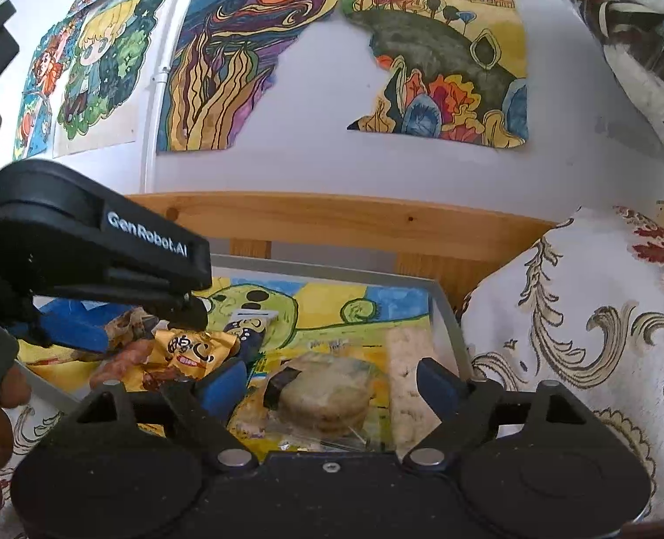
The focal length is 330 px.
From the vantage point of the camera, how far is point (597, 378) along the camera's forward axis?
136 millimetres

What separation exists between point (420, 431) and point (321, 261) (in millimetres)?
247

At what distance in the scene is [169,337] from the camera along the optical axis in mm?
216

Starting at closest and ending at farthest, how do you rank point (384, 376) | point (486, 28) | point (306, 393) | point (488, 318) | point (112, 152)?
point (306, 393) → point (384, 376) → point (488, 318) → point (486, 28) → point (112, 152)

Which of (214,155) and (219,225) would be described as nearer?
(219,225)

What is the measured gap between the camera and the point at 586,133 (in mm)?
337

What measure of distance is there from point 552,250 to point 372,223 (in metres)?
0.184

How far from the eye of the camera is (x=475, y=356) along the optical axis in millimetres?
196

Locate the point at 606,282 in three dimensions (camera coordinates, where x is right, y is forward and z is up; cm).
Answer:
(18.9, 16.6, -0.7)

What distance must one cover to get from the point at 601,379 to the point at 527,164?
1.074 feet

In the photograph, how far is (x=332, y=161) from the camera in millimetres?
406

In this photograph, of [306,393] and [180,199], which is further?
[180,199]

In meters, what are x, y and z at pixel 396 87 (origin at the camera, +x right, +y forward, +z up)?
(0.084, 0.375, 0.240)

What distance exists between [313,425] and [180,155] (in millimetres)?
439

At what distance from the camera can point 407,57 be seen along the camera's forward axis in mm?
362

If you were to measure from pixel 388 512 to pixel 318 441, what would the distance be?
3.88 inches

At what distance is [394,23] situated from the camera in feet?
1.153

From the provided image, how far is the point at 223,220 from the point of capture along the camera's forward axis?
1.207ft

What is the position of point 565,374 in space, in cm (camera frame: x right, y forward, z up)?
(14.5, 15.8, -6.4)

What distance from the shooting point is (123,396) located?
0.069m

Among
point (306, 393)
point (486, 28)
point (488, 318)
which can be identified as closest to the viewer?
point (306, 393)

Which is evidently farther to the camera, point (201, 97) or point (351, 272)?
point (201, 97)

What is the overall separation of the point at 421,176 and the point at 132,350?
36.8 cm
